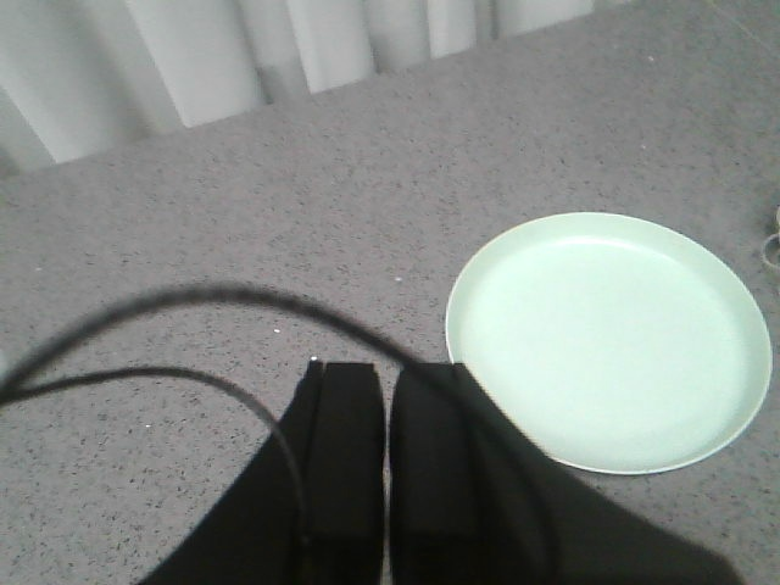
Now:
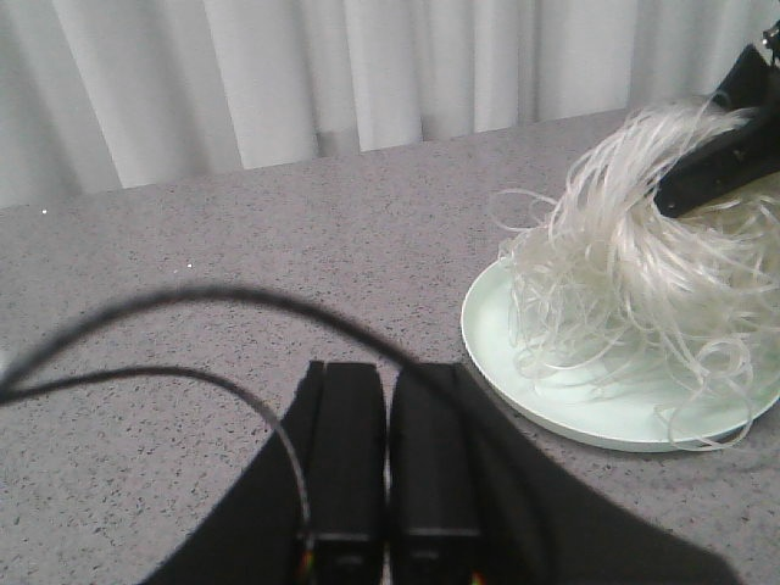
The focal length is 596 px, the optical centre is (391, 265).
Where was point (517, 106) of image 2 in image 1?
[476, 23]
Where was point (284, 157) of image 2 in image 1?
[228, 109]
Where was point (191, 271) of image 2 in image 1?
[156, 275]
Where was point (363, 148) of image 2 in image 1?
[312, 87]
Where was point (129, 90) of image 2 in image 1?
[38, 58]
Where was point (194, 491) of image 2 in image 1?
hidden
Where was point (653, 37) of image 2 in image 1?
out of view
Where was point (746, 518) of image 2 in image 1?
[719, 530]
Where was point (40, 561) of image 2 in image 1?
out of view
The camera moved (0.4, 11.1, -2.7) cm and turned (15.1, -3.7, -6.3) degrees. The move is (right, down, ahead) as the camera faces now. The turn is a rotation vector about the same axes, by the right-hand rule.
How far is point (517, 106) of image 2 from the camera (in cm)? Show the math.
Same point in image 1: (476, 23)
Lens distortion: small
Corrected for the turn = (476, 23) rotated by (-15.1, 3.7, 6.3) degrees = (525, 202)
Disparity in y = 202 - 106 = 96 px
Pixels from centre = 202 - 265 = -63 px
Depth = (focal length × move down - pixels from centre × move ahead) / disparity = (596 × 11.1 - (-63) × (-2.7)) / 96 = (6615.6 - 170.1) / 96 = 6445.5 / 96 = 67.1 cm
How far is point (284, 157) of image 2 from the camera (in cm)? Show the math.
Same point in image 1: (228, 109)
Lens distortion: small
Corrected for the turn = (228, 109) rotated by (-15.1, 3.7, 6.3) degrees = (283, 256)
Disparity in y = 256 - 157 = 99 px
Pixels from centre = 256 - 265 = -9 px
Depth = (focal length × move down - pixels from centre × move ahead) / disparity = (596 × 11.1 - (-9) × (-2.7)) / 99 = (6615.6 - 24.3) / 99 = 6591.3 / 99 = 66.6 cm
